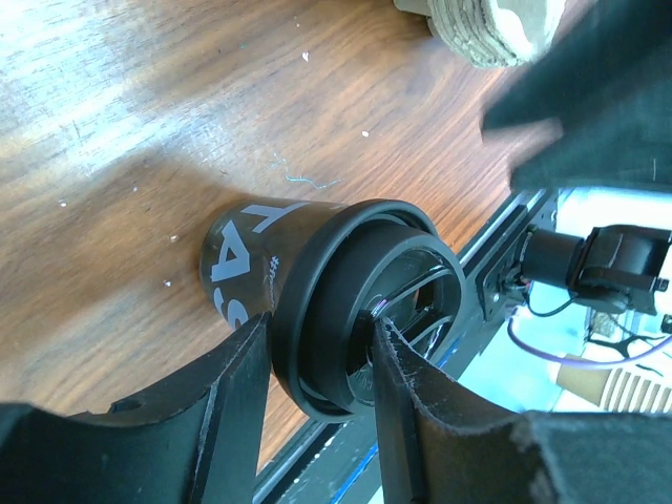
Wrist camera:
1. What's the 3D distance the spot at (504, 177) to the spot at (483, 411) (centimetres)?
40.6 centimetres.
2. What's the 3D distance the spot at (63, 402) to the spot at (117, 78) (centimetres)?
13.7 centimetres.
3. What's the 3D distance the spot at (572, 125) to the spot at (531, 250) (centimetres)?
38.6 centimetres.
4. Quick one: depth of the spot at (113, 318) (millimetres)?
180 millimetres.
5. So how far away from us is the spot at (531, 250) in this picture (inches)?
18.3 inches.
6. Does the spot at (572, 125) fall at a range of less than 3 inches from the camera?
No.
